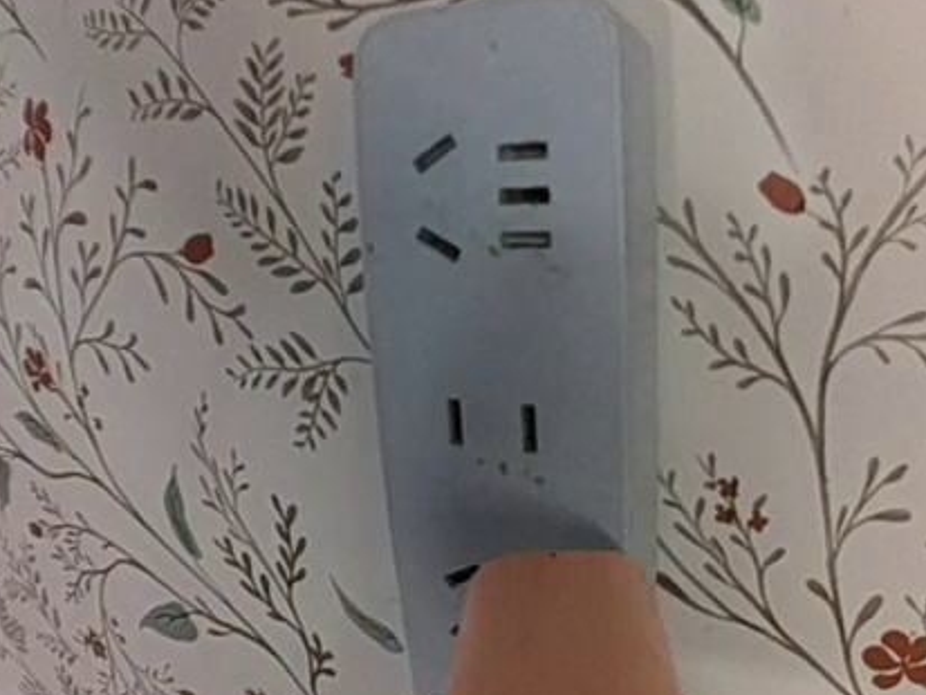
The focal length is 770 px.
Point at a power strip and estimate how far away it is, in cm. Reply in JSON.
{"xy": [501, 108], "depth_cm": 10.5}
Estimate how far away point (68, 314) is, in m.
0.191
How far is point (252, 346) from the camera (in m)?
0.167
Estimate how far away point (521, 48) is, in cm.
10.2
